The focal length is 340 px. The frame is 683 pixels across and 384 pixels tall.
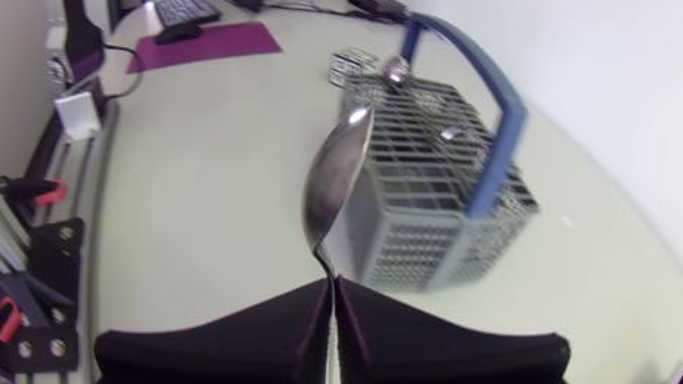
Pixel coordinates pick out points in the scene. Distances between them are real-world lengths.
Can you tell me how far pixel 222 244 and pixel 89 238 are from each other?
0.14 m

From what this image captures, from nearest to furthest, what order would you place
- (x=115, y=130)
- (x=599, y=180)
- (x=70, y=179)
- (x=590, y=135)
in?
1. (x=70, y=179)
2. (x=115, y=130)
3. (x=599, y=180)
4. (x=590, y=135)

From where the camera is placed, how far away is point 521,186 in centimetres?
27.2

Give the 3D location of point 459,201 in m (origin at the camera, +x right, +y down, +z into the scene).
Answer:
(0.090, 0.007, 0.246)

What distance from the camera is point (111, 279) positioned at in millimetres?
273

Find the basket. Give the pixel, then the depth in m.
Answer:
(447, 170), 0.271 m

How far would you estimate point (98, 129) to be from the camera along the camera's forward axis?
1.210 ft

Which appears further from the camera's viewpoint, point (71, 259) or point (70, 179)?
point (70, 179)

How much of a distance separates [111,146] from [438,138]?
0.43 meters

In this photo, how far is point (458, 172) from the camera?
27.1cm

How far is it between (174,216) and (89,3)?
2789 millimetres

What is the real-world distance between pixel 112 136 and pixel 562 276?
65.2 centimetres

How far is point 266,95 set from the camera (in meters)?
0.55

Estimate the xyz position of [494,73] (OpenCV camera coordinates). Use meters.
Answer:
(0.107, -0.083, 0.206)

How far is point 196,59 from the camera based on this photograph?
626 millimetres

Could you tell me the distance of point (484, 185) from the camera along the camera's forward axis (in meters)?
0.22

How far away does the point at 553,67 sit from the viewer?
640 mm

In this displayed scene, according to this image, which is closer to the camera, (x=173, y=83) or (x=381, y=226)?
(x=381, y=226)
